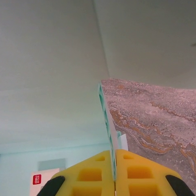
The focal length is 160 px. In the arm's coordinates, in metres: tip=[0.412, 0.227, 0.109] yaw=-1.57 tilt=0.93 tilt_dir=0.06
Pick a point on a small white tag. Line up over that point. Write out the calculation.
Small white tag: pixel (39, 181)
Where the gripper would land: (121, 168)
Gap right in the image ≈ -0.086 m
Gap up in the image ≈ -0.013 m
Image right, in the arm's axes = (cos(yaw), sin(yaw)) = (cos(-1.57), sin(-1.57)) = (0.001, -1.000)
Image up, in the arm's axes = (-sin(yaw), cos(yaw)) = (1.000, 0.001)
Move = gap right × image right + gap up × image up = -0.086 × (0.001, -1.000) + (-0.013) × (1.000, 0.001) = (-0.013, 0.086) m
Goal = tip + move = (0.412, 0.227) + (-0.013, 0.086) = (0.399, 0.313) m
Length of the move = √((-0.013)² + 0.086²) = 0.087 m
Already lined up (within 0.02 m)? 0.087 ≥ 0.02, so no
